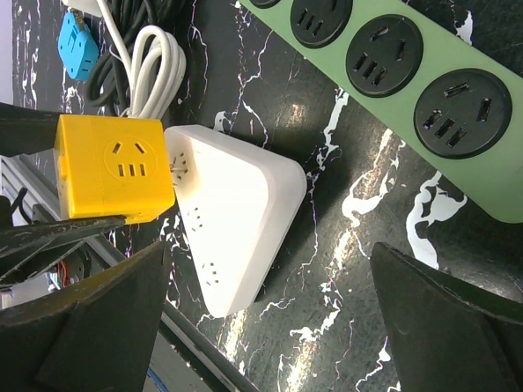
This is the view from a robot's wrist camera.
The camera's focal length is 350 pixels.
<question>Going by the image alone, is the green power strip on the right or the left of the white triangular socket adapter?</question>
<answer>right</answer>
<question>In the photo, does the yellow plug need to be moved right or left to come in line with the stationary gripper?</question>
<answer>right</answer>
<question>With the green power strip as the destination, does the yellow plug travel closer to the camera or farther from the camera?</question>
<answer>closer</answer>
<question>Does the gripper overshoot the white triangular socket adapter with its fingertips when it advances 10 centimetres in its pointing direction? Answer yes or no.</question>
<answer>Yes.</answer>
